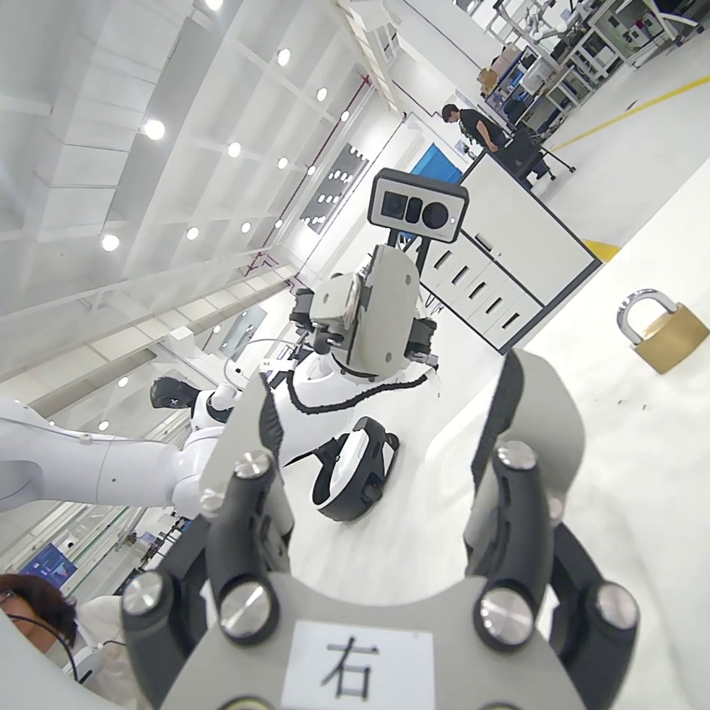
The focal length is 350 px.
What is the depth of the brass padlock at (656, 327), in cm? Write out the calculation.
Actual span ≈ 4.4 cm
Endpoints: (634, 350), (681, 303)
Apparent span = √((681 - 634)² + (350 - 303)²) = 66 px
Distance = focal length · actual span / apparent span = 350 · 4.4 / 66 = 23.3 cm
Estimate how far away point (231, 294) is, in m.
5.711
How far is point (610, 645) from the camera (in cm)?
6.0
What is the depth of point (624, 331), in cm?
25.3
